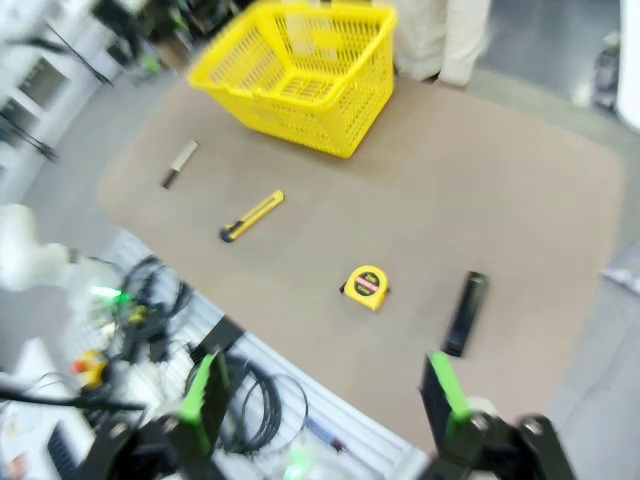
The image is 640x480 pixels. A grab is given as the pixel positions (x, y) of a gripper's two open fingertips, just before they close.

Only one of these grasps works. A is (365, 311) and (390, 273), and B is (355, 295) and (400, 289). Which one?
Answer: A

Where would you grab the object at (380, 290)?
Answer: [[346, 304], [389, 272]]

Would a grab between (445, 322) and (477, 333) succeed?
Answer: Yes

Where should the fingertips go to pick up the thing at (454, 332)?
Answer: [[449, 310], [482, 321]]

